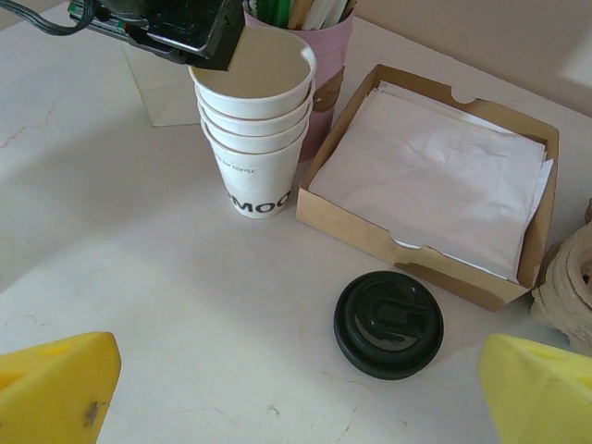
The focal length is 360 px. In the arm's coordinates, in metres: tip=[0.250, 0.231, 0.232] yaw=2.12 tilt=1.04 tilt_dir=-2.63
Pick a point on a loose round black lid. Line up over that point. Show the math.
Loose round black lid: pixel (388, 324)
Where the gripper would land: (277, 419)
Gap right in the picture ~ 0.084 m
Gap up in the picture ~ 0.067 m
Picture right, in the arm's axes = (cos(yaw), sin(yaw)) = (cos(2.12), sin(2.12)) = (-0.522, 0.853)
Picture up, in the arm's axes = (-sin(yaw), cos(yaw)) = (-0.853, -0.522)
Move = gap right * picture right + gap up * picture up = 0.084 * (-0.522, 0.853) + 0.067 * (-0.853, -0.522) = (-0.101, 0.037) m
Goal = tip + move = (0.250, 0.231) + (-0.101, 0.037) = (0.149, 0.268) m
Length of the move = sqrt((-0.101)**2 + 0.037**2) = 0.108 m
Lined up before moving (within 0.02 m)? 0.108 >= 0.02, so no
